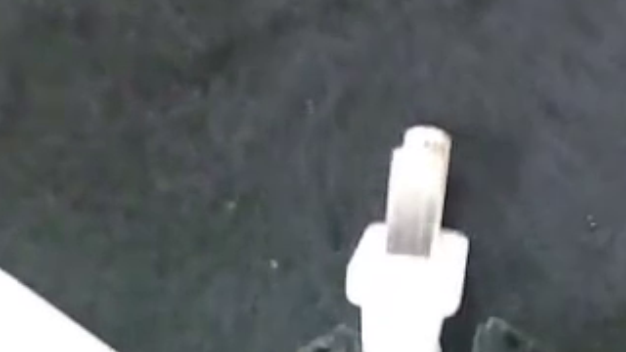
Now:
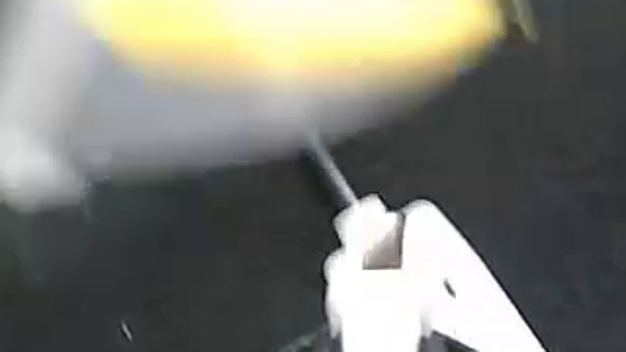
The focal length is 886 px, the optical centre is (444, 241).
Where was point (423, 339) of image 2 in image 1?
moved
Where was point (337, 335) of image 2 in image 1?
moved
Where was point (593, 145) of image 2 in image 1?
out of view
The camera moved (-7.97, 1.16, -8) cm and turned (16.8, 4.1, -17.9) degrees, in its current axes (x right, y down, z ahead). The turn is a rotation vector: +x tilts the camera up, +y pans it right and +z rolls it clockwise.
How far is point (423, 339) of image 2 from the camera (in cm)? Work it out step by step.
Match in image 1: it moved, so can't triangulate
Depth ≈ 12.2 cm
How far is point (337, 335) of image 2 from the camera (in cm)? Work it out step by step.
Match in image 1: it moved, so can't triangulate
Depth ≈ 12.0 cm
